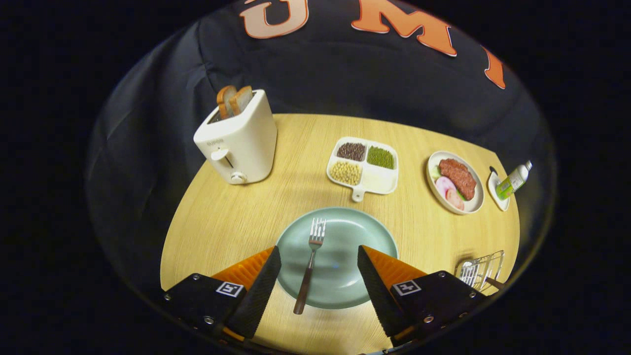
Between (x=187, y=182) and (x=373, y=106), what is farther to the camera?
(x=187, y=182)

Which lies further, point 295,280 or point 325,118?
point 325,118

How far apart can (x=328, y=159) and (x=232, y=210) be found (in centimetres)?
26.9

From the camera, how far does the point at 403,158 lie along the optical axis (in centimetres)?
39.1

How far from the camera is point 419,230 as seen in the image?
27.2cm

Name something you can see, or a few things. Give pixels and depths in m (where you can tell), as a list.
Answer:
- fork [310, 261]: 0.238 m
- small dish [491, 187]
- wire cutlery holder [480, 270]
- bottle [513, 180]
- pale green plate [360, 231]: 0.275 m
- white toaster [239, 141]: 0.245 m

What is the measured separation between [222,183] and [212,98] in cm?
56.4

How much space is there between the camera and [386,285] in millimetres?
74

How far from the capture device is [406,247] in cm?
25.7

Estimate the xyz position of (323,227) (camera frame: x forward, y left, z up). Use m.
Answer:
(0.283, -0.008, -0.090)

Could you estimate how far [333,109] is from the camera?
1.900 ft

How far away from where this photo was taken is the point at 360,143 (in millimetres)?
415

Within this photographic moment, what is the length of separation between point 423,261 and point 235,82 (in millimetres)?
997

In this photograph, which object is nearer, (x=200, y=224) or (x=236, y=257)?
(x=236, y=257)

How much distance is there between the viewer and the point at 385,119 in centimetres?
53.5

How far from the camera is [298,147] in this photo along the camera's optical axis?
43.6 cm

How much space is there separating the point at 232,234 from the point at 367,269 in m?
0.285

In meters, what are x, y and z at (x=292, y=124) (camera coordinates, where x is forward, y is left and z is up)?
(0.506, 0.092, 0.230)
